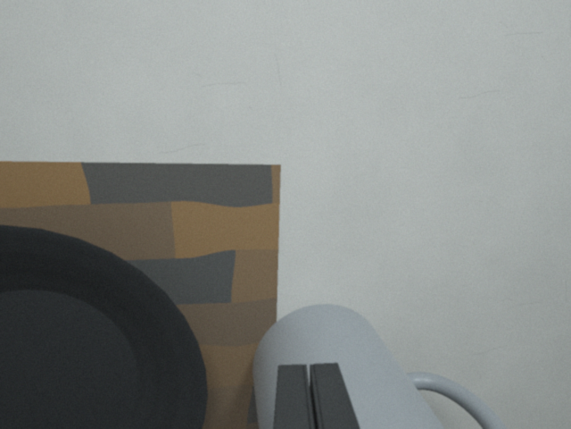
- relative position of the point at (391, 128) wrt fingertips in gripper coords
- 0.055 metres right, 0.072 metres up and 0.111 metres forward in the hand's frame.
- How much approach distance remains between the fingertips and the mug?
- That'd be 0.032 metres.
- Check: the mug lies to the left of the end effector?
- No
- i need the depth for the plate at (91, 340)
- I'd say 0.223 metres.
